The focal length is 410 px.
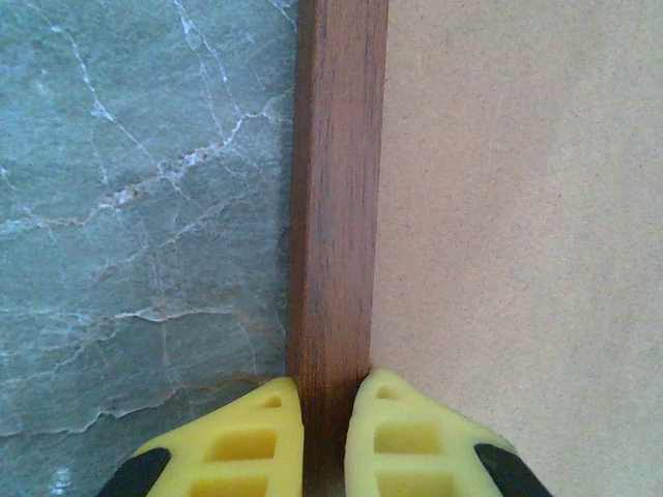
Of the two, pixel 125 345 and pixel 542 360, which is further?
pixel 542 360

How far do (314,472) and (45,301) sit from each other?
65mm

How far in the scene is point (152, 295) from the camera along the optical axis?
0.087 m

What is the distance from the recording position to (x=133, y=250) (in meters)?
0.085

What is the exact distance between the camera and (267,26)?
0.288 feet

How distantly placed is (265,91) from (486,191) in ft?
0.204

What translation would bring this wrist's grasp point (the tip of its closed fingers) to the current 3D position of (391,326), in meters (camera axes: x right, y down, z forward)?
(0.015, -0.015, 0.011)

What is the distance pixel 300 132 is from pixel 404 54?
3.5cm

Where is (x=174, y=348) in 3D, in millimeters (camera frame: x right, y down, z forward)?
(-33, 22, 89)

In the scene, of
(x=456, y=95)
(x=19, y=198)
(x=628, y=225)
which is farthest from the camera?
(x=628, y=225)

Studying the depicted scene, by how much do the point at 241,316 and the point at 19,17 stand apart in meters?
0.072

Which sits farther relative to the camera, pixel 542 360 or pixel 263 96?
pixel 542 360

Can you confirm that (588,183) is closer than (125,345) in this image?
No

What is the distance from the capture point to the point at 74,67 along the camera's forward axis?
0.078 m

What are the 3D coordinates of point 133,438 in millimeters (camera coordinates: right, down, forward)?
(-43, 42, 89)

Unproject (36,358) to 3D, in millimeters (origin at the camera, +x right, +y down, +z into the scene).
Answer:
(-59, 22, 82)

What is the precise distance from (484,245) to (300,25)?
0.233ft

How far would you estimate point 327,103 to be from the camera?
0.263 feet

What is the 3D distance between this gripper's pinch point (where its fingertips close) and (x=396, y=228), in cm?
4.4

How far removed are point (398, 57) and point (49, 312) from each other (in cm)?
9.5

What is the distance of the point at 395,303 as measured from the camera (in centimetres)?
10.4

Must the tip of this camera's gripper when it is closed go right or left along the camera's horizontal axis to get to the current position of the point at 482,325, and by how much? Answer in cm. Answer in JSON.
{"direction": "right", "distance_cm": 4.2}

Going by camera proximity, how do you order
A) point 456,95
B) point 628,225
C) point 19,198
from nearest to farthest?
point 19,198
point 456,95
point 628,225

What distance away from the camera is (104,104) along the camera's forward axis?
0.264ft

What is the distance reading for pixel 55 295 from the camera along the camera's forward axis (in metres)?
0.082

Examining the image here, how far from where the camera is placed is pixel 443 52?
3.96 inches

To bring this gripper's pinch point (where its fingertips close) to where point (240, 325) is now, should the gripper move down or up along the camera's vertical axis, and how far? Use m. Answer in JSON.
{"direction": "up", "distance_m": 0.017}
